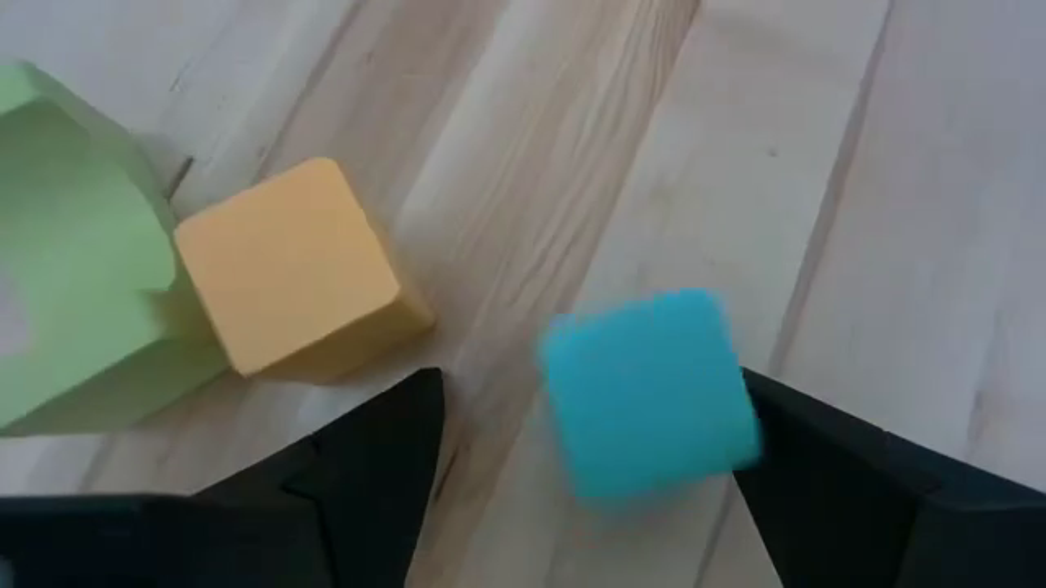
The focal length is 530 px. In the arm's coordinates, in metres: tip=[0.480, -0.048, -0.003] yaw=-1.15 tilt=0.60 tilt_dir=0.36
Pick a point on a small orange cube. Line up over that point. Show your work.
Small orange cube: pixel (290, 267)
Spot straight below the gripper: (577, 391)
Error right in the picture ≈ -0.049 m
Error up in the picture ≈ 0.016 m
Picture right, in the arm's axes = (cos(yaw), sin(yaw)) = (cos(-1.15), sin(-1.15)) = (0.408, -0.913)
Picture up, in the arm's axes = (-sin(yaw), cos(yaw)) = (0.913, 0.408)
Move = error right × picture right + error up × picture up = -0.049 × (0.408, -0.913) + 0.016 × (0.913, 0.408) = (-0.005, 0.051) m
Target = tip + move = (0.480, -0.048) + (-0.005, 0.051) = (0.475, 0.003) m
Distance to move = √((-0.005)² + 0.051²) = 0.051 m
Already lined up (within 0.02 m)? 0.051 ≥ 0.02, so no
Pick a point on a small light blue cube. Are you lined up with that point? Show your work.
Small light blue cube: pixel (648, 392)
Spot straight below the gripper: (577, 391)
Error right in the picture ≈ 0.006 m
Error up in the picture ≈ -0.003 m
Picture right, in the arm's axes = (cos(yaw), sin(yaw)) = (cos(-1.15), sin(-1.15)) = (0.408, -0.913)
Picture up, in the arm's axes = (-sin(yaw), cos(yaw)) = (0.913, 0.408)
Move = error right × picture right + error up × picture up = 0.006 × (0.408, -0.913) + (-0.003) × (0.913, 0.408) = (0.000, -0.007) m
Target = tip + move = (0.480, -0.048) + (0.000, -0.007) = (0.480, -0.055) m
Distance to move = √(0.000² + (-0.007)²) = 0.007 m
Lined up (within 0.02 m)? 0.007 < 0.02, so yes
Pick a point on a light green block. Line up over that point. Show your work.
Light green block: pixel (74, 285)
Spot straight below the gripper: (577, 391)
Error right in the picture ≈ -0.098 m
Error up in the picture ≈ 0.019 m
Picture right, in the arm's axes = (cos(yaw), sin(yaw)) = (cos(-1.15), sin(-1.15)) = (0.408, -0.913)
Picture up, in the arm's axes = (-sin(yaw), cos(yaw)) = (0.913, 0.408)
Move = error right × picture right + error up × picture up = -0.098 × (0.408, -0.913) + 0.019 × (0.913, 0.408) = (-0.023, 0.097) m
Target = tip + move = (0.480, -0.048) + (-0.023, 0.097) = (0.457, 0.049) m
Distance to move = √((-0.023)² + 0.097²) = 0.100 m
Already lined up (within 0.02 m)? 0.100 ≥ 0.02, so no
